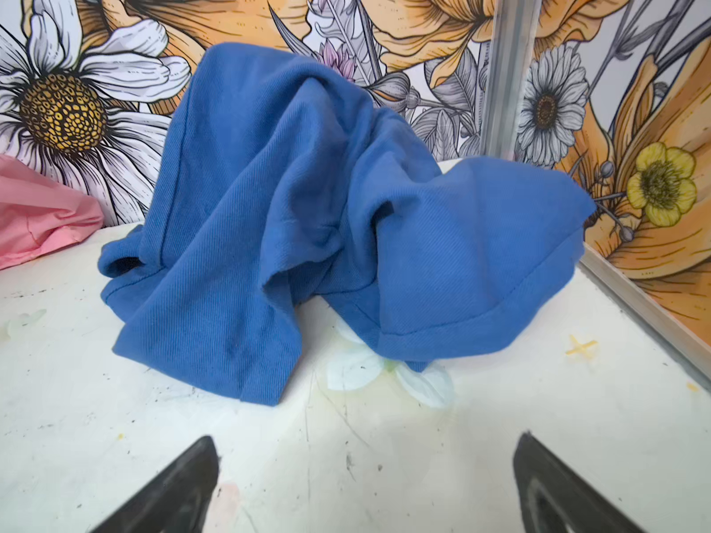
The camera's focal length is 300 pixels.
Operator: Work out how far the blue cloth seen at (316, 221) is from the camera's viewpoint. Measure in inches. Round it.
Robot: The camera is 8 inches from the blue cloth seen at (316, 221).
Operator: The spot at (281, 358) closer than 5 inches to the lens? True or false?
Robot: false
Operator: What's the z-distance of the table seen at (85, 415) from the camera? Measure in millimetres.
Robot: Maybe 214 millimetres.
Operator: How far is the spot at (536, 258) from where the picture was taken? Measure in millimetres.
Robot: Approximately 150 millimetres.
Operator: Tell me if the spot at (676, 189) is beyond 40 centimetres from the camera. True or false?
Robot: false
